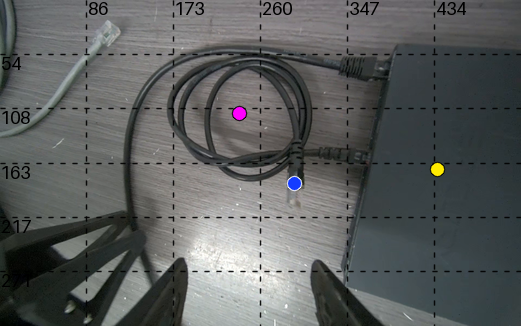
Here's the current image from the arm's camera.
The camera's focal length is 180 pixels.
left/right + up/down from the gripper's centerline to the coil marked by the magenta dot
7 mm to the left and 51 mm up
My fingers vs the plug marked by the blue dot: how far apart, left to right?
32 mm to the right
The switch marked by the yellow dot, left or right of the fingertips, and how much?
120 mm to the right
